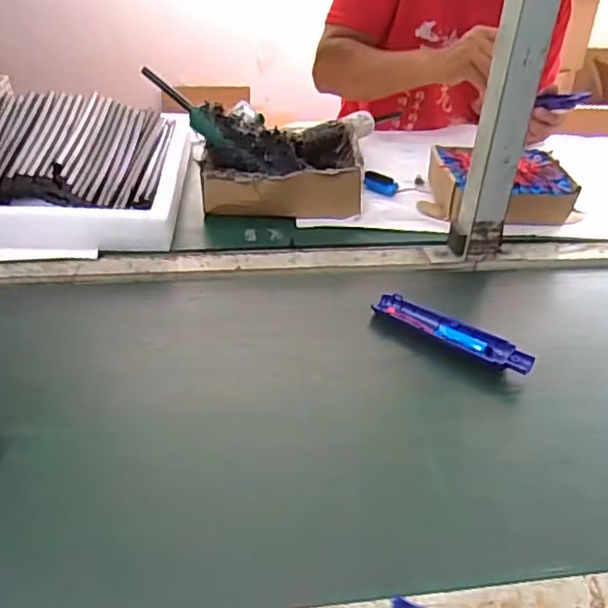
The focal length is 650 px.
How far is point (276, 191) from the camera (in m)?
0.826
